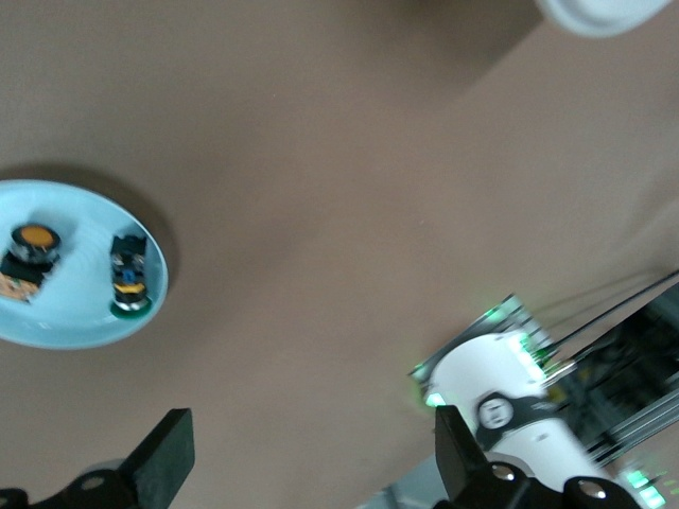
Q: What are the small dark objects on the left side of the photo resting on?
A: They are resting on a light-blue plate.
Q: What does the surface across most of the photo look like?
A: It is a plain, smooth, brownish-beige surface.
Q: Forward distance along the approach axis, fingertips to the spot at pixel (31,253)? Give it in millimetres. A rough figure will do. Return JSON.
A: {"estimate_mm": 186}
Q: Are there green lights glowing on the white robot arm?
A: Yes, green lights are glowing on the white robot arm.
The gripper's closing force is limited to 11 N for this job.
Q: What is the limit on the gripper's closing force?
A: The gripper's closing force is limited to 11 N.
Q: Are my finger tips less than 150 millimetres off from the light-blue plate at pixel (75,318)? Return JSON.
A: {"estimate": false}
Q: Find the gripper displacement, left-right and up-down in the camera view, that aligns it with the spot at pixel (31,253). Give it in millimetres. A rough figure will do. Return JSON. Use signs: + is right and up.
A: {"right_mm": -254, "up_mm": 50}
